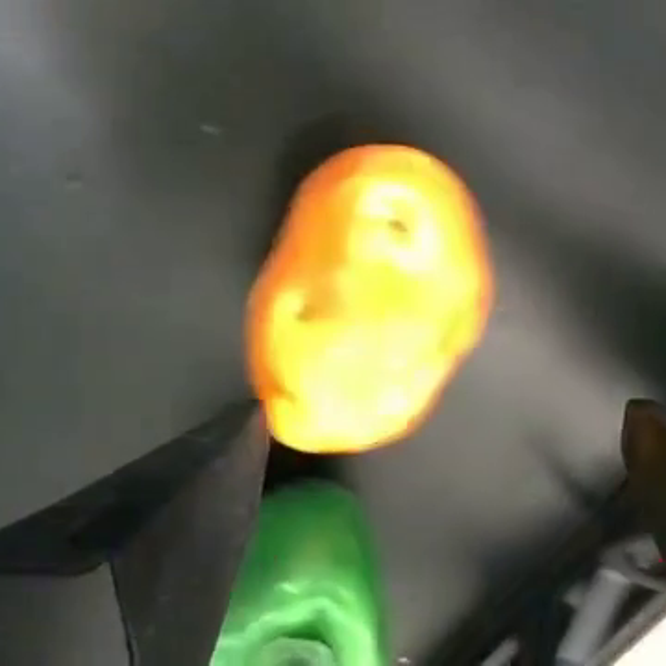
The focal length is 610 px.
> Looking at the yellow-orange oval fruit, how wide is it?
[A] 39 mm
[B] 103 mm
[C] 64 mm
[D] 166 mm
C
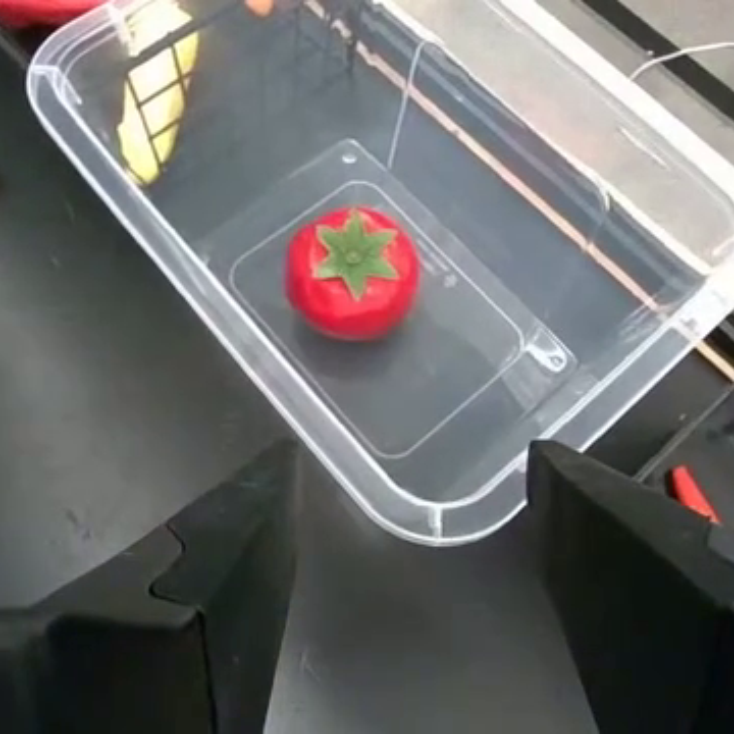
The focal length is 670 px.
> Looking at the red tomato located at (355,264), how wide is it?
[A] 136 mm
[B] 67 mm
B
